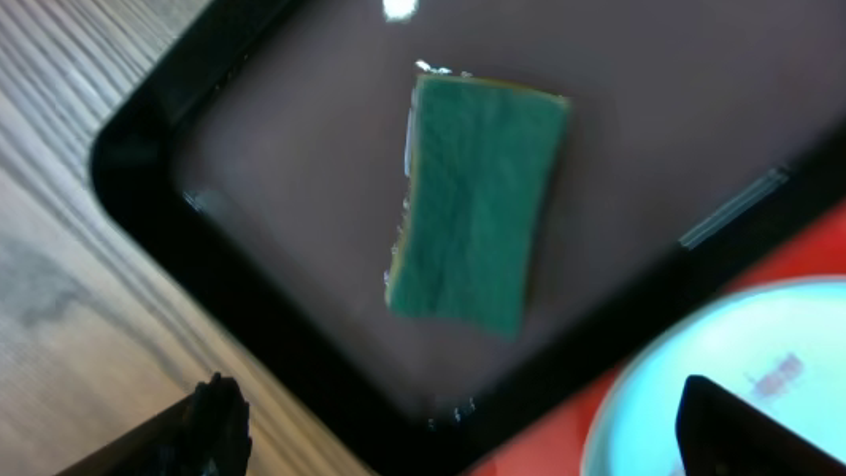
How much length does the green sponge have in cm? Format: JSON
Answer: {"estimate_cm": 9.1}
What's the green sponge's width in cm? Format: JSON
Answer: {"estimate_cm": 4.7}
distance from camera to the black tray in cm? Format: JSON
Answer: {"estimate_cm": 22.6}
